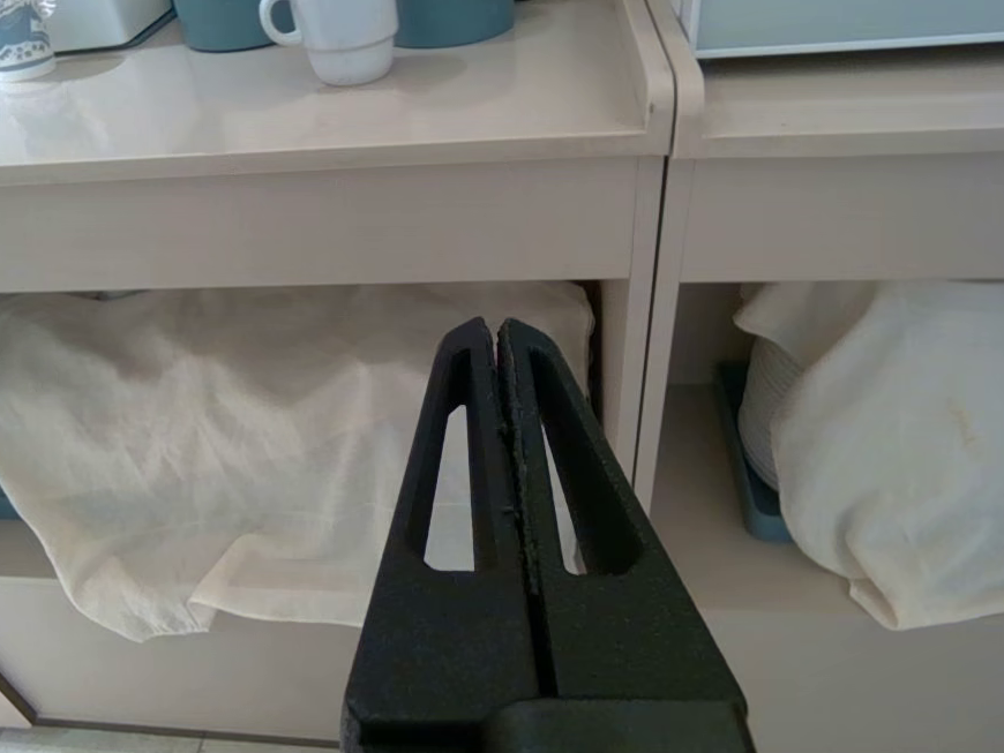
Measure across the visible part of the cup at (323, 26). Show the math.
Physical span ≈ 9.4 cm
Edges: (262, 26), (397, 26)
Span in pixels = 397 − 262 = 135 px
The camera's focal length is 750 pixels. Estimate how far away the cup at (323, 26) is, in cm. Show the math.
Depth = focal length × physical span ÷ span in pixels = 750 × 9.4 ÷ 135 = 52.2 cm
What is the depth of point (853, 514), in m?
0.722
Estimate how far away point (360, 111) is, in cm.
50.6
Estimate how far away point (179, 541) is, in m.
0.847
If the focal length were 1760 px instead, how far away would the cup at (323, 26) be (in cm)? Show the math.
Depth = focal length × physical span ÷ span in pixels = 1760 × 9.4 ÷ 135 = 122.5 cm
